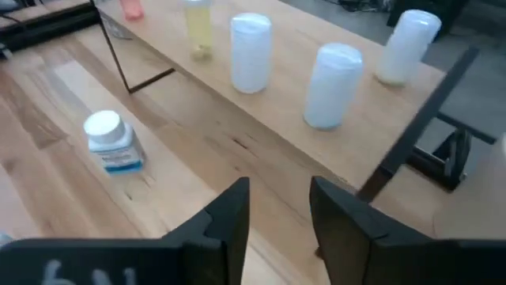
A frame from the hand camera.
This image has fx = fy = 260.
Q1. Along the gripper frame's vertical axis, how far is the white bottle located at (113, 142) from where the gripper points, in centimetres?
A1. Move 4.6 centimetres down.

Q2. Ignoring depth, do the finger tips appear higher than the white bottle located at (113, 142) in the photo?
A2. No.

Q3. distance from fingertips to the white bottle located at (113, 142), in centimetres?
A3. It's 26.1 centimetres.

